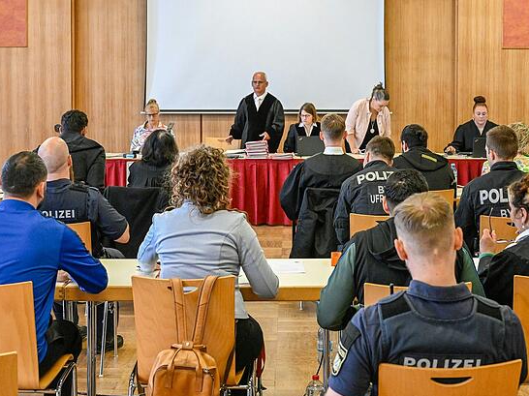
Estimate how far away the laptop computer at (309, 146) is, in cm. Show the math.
Endpoints: (296, 146), (324, 146)
Physical size: about 28.4 cm
Size in the image = 324 - 296 = 28 px
Focal length: about 920 px
Depth = focal length * physical size / size in the image = 920 * 28.4 / 28 = 933.1 cm
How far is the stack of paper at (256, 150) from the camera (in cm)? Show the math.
Endpoints: (244, 149), (268, 149)
Physical size: about 23.5 cm
Size in the image = 268 - 244 = 24 px
Depth = focal length * physical size / size in the image = 920 * 23.5 / 24 = 900.8 cm
